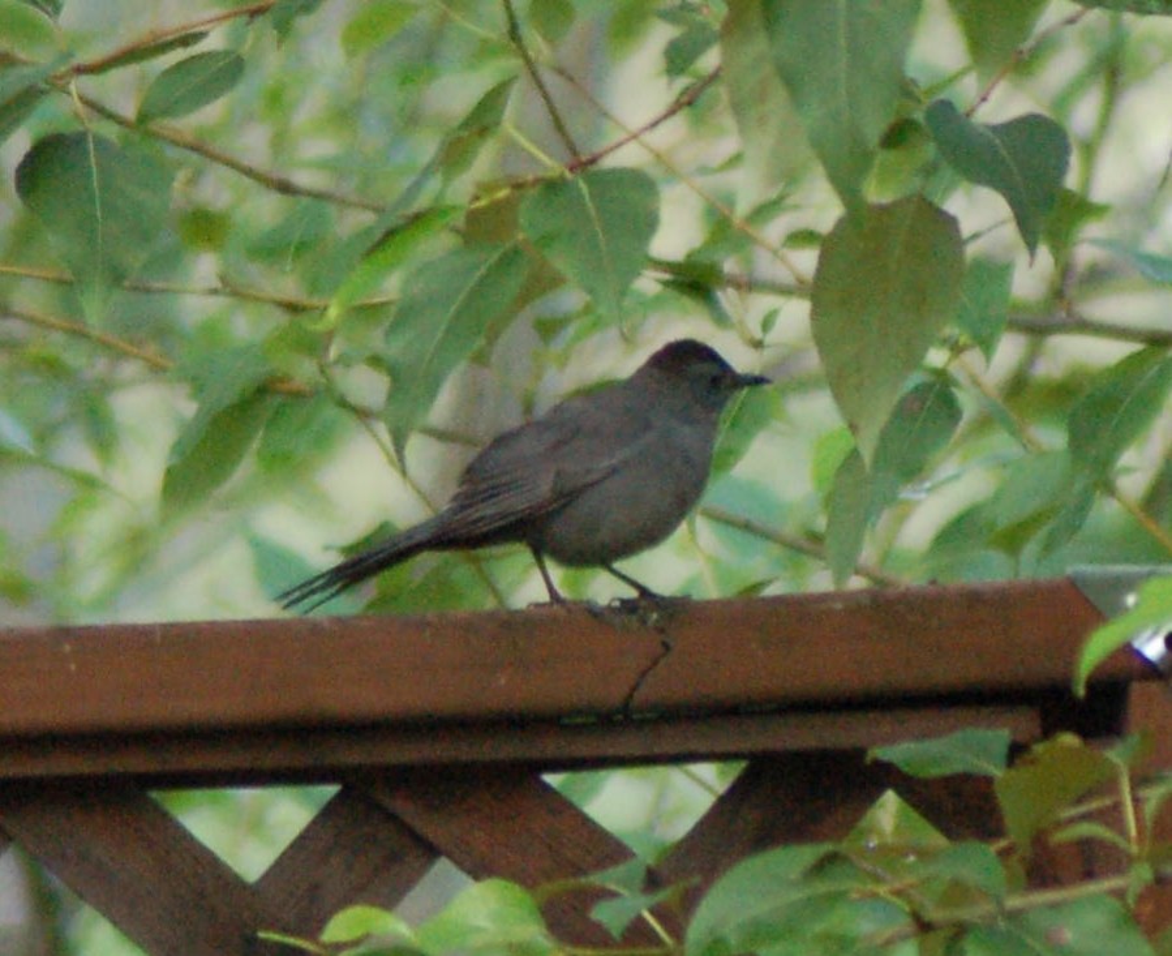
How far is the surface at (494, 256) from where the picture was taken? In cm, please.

78.6 centimetres

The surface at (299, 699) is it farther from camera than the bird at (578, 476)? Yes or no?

no

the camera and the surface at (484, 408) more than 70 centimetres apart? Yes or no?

yes

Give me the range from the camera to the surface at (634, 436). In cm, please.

123.3 centimetres

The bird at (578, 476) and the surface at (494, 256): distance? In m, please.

0.403 metres

